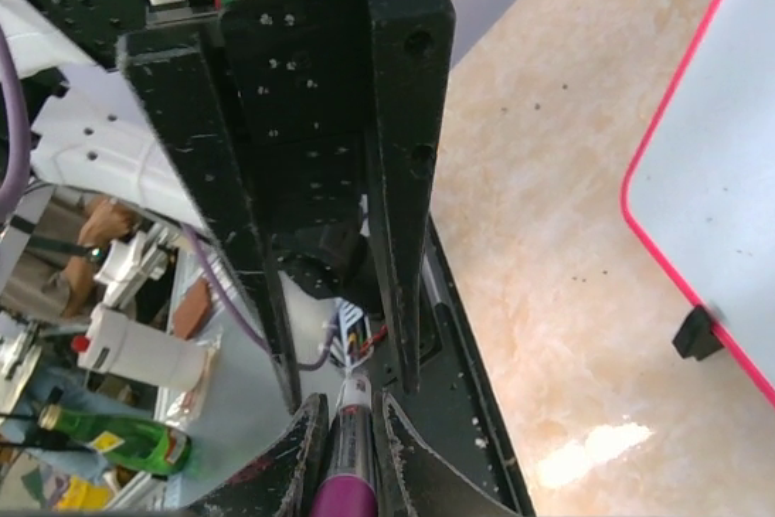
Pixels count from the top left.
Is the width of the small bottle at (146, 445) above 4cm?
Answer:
yes
